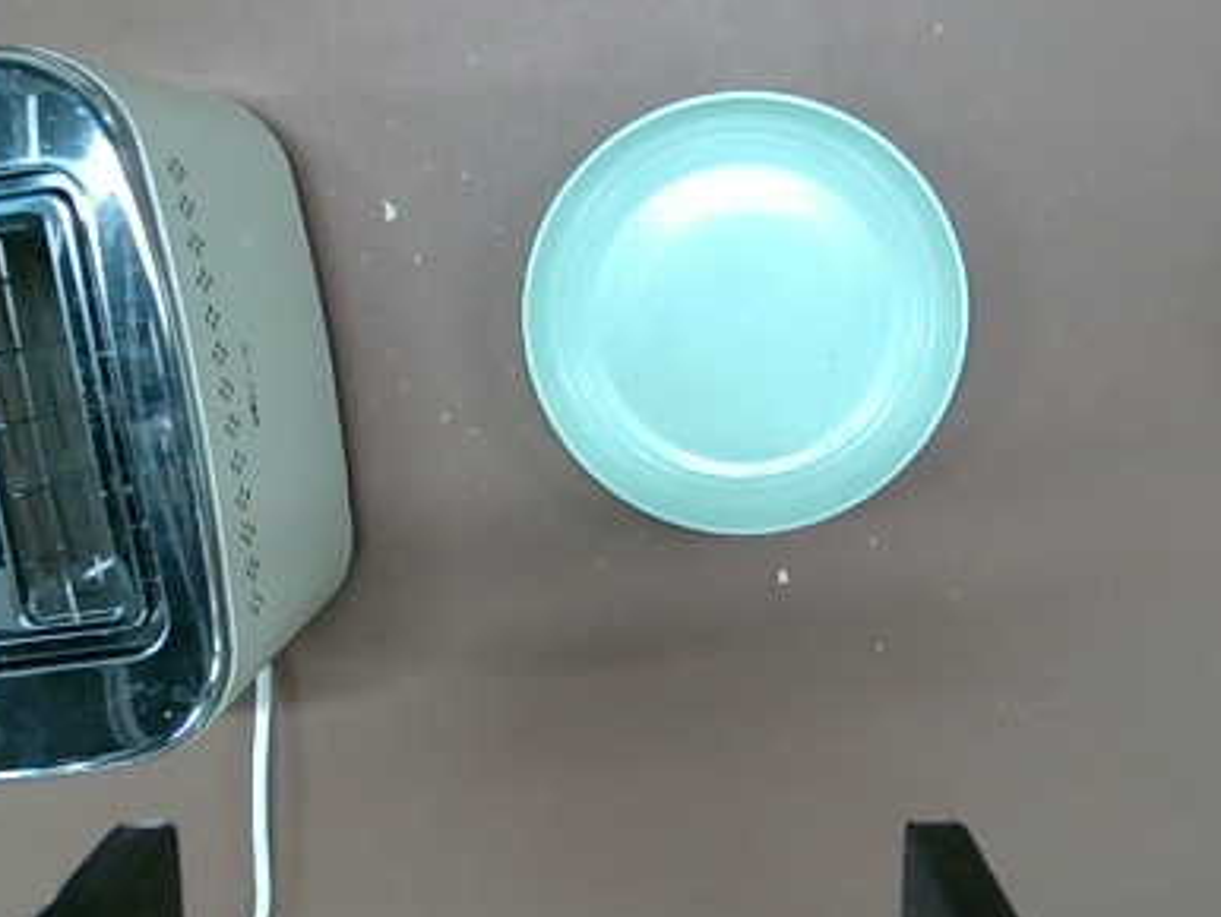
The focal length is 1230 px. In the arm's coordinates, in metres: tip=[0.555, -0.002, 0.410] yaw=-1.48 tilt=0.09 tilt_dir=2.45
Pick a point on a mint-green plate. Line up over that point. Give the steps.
Mint-green plate: at (744, 295)
Going straight down, the gripper lands at: (661, 383)
Offset right in the image ≈ 0.040 m
Offset up in the image ≈ 0.040 m
Image right, in the arm's axes = (cos(yaw), sin(yaw)) = (cos(-1.48), sin(-1.48)) = (0.091, -0.996)
Image up, in the arm's axes = (-sin(yaw), cos(yaw)) = (0.996, 0.091)
Move = offset right * image right + offset up * image up = 0.040 * (0.091, -0.996) + 0.040 * (0.996, 0.091) = (0.043, -0.036) m
New position = tip + move = (0.555, -0.002) + (0.043, -0.036) = (0.598, -0.038) m
Distance to move = sqrt(0.043^2 + (-0.036)^2) = 0.056 m
Lined up before the move (within 0.02 m)? 0.056 >= 0.02, so no
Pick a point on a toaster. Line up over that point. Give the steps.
Toaster: at (20, 292)
Going straight down, the gripper lands at: (661, 383)
Offset right in the image ≈ -0.218 m
Offset up in the image ≈ 0.057 m
Image right, in the arm's axes = (cos(yaw), sin(yaw)) = (cos(-1.48), sin(-1.48)) = (0.091, -0.996)
Image up, in the arm's axes = (-sin(yaw), cos(yaw)) = (0.996, 0.091)
Move = offset right * image right + offset up * image up = -0.218 * (0.091, -0.996) + 0.057 * (0.996, 0.091) = (0.037, 0.222) m
New position = tip + move = (0.555, -0.002) + (0.037, 0.222) = (0.592, 0.220) m
Distance to move = sqrt(0.037^2 + 0.222^2) = 0.225 m
Lined up before the move (within 0.02 m)? 0.225 >= 0.02, so no
